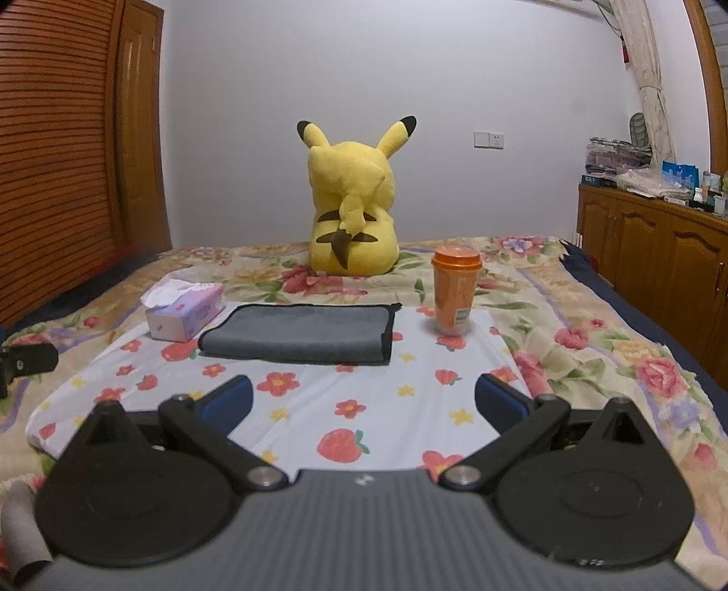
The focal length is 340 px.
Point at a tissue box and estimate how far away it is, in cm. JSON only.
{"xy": [178, 321], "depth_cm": 51.3}
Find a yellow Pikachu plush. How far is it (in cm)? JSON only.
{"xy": [350, 175], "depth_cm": 77.2}
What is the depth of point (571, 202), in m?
1.691
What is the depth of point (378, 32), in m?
1.424
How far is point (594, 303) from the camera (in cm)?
67.0
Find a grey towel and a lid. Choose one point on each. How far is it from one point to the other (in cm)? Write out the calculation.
Grey towel: pixel (301, 333), depth ~ 53.2 cm
Lid: pixel (448, 257), depth ~ 50.5 cm
Gap in the image plane ~ 25.9 cm
Depth gap = 53.2 - 50.5 = 2.7 cm
Distance = sqrt(gap in the image plane**2 + depth gap**2) = sqrt(25.9**2 + 2.7**2) = 26.0 cm
